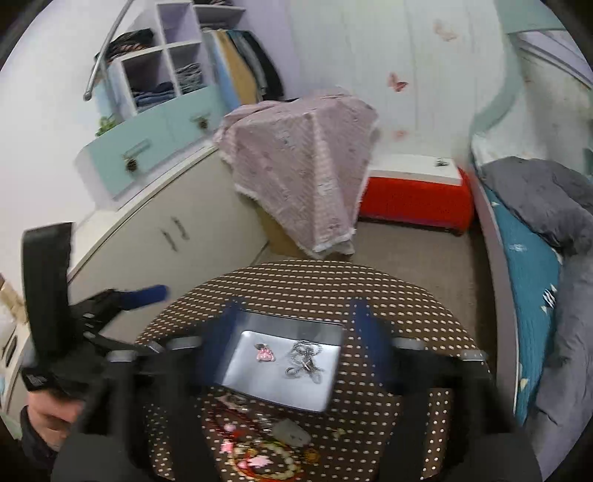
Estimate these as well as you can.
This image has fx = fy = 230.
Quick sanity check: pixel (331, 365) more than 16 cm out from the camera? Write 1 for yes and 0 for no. 1
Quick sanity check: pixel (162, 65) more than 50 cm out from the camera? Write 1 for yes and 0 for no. 1
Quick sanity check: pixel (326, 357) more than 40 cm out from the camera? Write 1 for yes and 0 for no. 0
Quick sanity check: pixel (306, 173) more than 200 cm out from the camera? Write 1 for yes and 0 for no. 0
